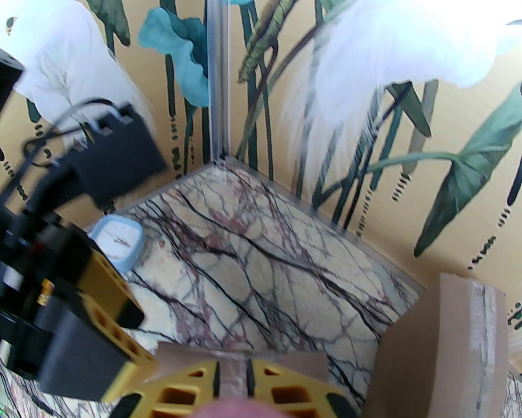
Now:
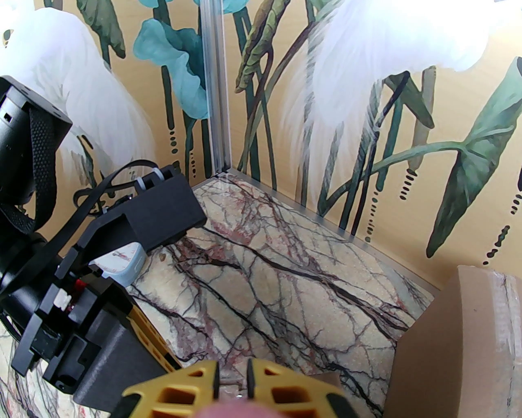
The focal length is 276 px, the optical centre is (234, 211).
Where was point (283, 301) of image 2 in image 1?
[276, 291]
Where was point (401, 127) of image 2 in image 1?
[398, 132]
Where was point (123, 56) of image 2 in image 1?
[127, 44]
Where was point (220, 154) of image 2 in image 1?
[219, 142]
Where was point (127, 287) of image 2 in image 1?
[127, 272]
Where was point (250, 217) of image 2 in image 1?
[247, 206]
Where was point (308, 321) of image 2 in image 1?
[299, 310]
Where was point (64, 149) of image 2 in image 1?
[66, 135]
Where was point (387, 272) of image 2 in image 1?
[375, 267]
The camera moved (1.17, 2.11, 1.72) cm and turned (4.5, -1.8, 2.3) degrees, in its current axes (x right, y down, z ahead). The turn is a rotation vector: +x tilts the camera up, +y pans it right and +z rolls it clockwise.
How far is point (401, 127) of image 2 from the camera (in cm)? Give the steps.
Match in image 1: (398, 132)
Lens distortion: too large to triangulate
Depth ≈ 32.4 cm
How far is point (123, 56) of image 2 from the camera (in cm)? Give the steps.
Match in image 1: (127, 44)
Lens distortion: too large to triangulate
Depth ≈ 41.6 cm
